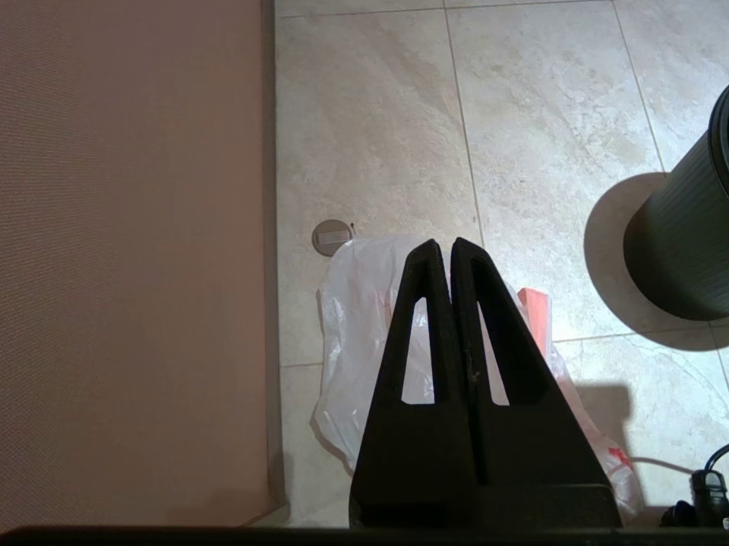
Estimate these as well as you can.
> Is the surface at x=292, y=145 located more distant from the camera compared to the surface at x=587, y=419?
yes
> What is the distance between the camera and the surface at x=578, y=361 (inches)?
Relative to the camera, the surface at x=578, y=361 sits at a depth of 26.3 inches.
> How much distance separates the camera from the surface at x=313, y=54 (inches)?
The distance between the lens and the surface at x=313, y=54 is 34.9 inches.
